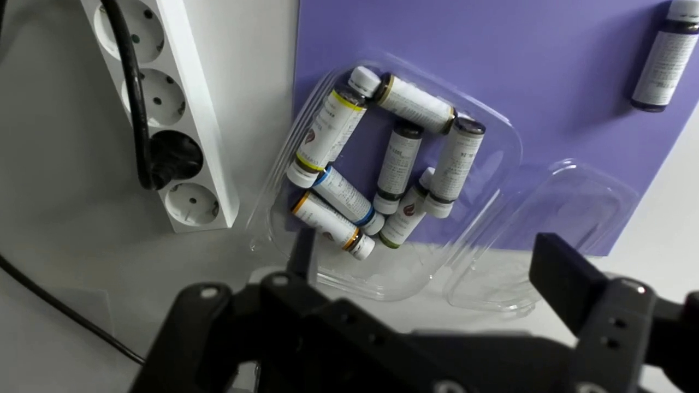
For the blue-banded bottle at pixel x=344, y=198 and the yellow-banded bottle at pixel x=332, y=128, how much farther from the camera is the first? Approximately 0.059 m.
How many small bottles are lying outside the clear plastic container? Just one.
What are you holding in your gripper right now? You aren't holding anything; your black jaws are open and empty.
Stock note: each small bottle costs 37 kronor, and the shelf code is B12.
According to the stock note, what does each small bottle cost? 37 kronor.
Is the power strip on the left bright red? No, it's white.
Which of these is closer to the viewer: the orange-banded bottle at pixel x=326, y=221 or the point at x=307, y=248? The point at x=307, y=248.
which of the point at x=183, y=197 and the point at x=194, y=268 does the camera see from farther away The point at x=194, y=268.
